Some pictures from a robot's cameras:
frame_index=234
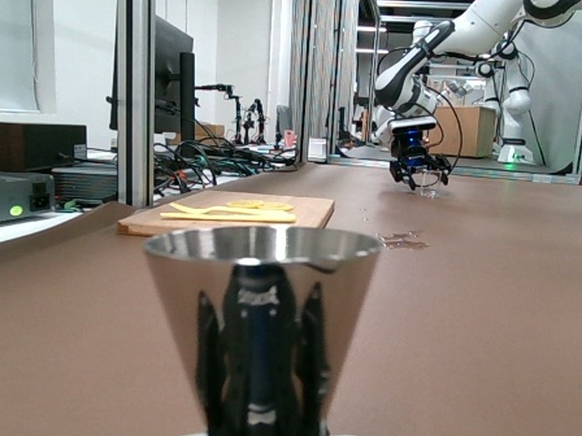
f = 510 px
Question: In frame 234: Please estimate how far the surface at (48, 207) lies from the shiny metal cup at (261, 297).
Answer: 73 cm

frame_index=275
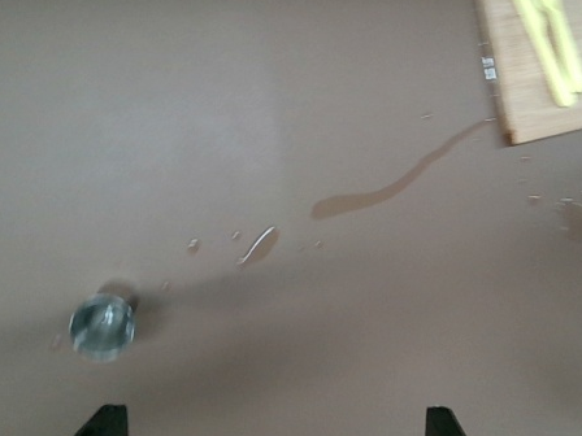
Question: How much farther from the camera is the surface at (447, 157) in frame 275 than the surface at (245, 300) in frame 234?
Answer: 50 cm

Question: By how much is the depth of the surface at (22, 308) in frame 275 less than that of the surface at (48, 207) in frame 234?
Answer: 25 cm

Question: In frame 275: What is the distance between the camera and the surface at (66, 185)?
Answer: 49 cm

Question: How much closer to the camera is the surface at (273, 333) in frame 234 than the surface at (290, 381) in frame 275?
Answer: 46 cm

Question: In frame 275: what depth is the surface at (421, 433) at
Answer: 59 cm

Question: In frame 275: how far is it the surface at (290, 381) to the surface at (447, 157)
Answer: 31 cm

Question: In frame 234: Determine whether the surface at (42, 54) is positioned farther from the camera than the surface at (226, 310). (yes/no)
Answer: yes

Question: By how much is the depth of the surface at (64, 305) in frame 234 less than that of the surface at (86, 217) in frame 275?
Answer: 12 cm

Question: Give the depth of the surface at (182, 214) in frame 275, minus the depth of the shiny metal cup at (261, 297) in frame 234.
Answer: 43 cm

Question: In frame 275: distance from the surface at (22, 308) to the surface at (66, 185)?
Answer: 13 cm

